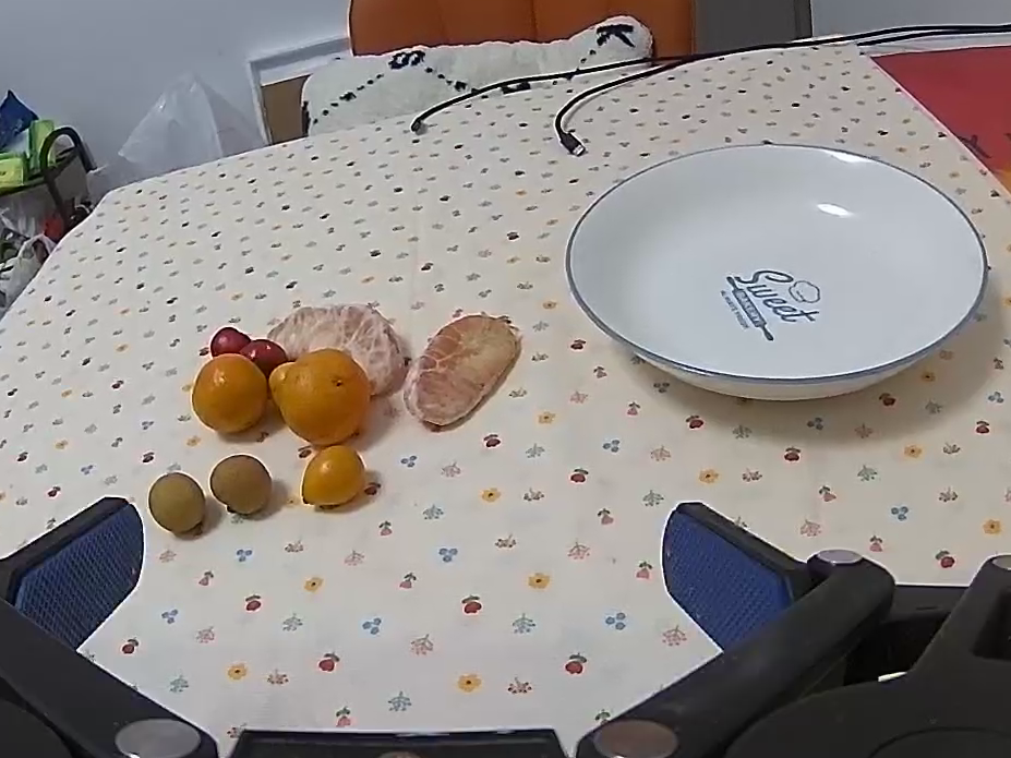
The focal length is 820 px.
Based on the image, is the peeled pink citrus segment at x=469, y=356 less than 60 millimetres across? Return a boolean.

true

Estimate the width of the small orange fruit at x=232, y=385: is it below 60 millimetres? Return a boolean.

true

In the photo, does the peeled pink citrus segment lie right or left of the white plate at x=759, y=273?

left

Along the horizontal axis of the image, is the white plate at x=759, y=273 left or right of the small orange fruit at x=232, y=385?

right

